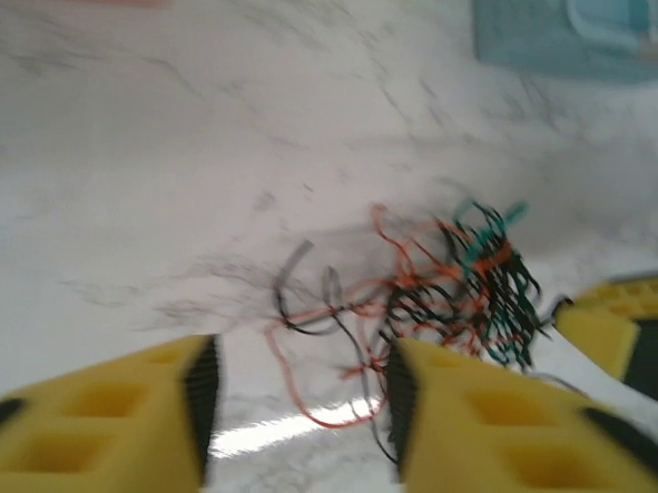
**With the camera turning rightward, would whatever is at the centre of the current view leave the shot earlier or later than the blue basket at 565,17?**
earlier

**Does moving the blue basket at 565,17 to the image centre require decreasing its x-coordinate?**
yes

